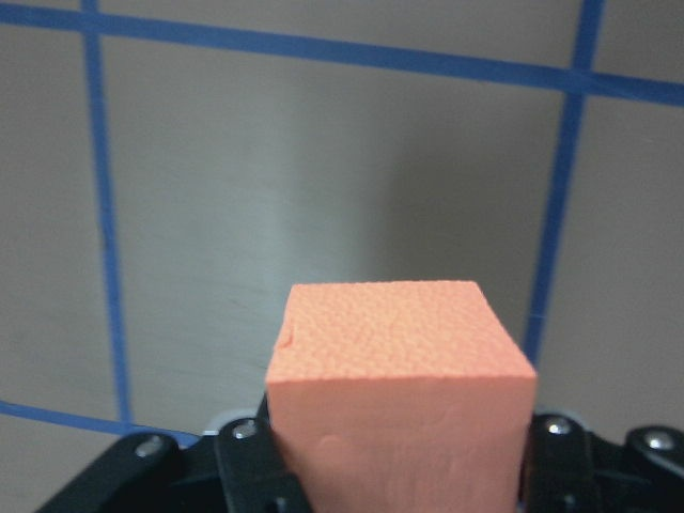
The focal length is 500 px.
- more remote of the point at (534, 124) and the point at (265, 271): The point at (265, 271)
